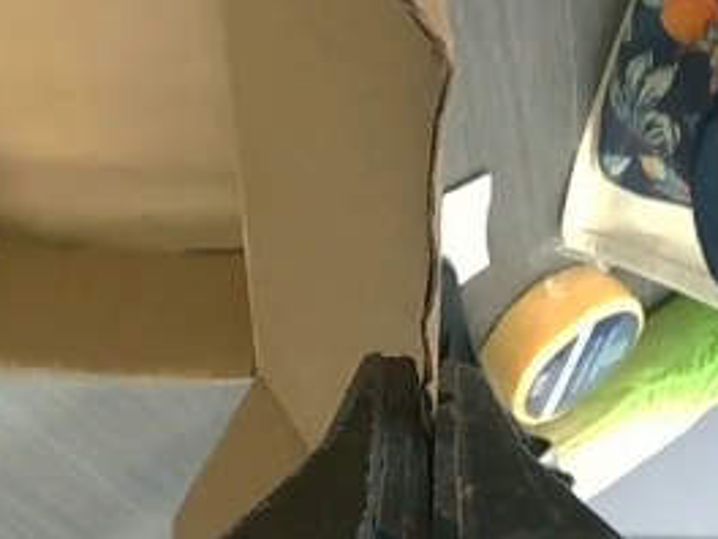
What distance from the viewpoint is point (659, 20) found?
469 mm

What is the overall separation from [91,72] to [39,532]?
0.308 metres

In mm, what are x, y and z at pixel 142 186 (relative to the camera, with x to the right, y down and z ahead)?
(-63, -24, 320)

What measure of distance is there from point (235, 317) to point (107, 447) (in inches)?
8.85

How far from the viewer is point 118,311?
12.53 inches

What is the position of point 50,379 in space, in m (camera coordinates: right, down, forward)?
(-0.129, 0.046, 0.460)

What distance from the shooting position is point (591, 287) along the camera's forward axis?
2.108ft

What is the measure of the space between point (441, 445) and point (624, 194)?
0.475 meters

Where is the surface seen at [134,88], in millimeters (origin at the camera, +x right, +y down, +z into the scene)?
(-61, -50, 298)

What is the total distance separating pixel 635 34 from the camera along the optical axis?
1.578 ft

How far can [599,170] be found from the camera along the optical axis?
0.568 m

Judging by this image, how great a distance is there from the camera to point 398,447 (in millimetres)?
111

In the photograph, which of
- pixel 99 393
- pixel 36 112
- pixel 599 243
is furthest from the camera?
pixel 599 243

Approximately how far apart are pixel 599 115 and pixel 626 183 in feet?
0.125

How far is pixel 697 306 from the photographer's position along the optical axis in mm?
757

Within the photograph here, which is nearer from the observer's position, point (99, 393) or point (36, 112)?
point (36, 112)

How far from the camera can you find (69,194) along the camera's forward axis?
323mm

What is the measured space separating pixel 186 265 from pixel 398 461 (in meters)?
0.230

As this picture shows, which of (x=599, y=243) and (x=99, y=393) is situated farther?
(x=599, y=243)

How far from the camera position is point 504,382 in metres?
0.646

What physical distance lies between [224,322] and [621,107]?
0.832 feet

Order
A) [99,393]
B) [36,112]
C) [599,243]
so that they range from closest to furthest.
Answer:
[36,112] < [99,393] < [599,243]

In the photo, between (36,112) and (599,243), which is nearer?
(36,112)
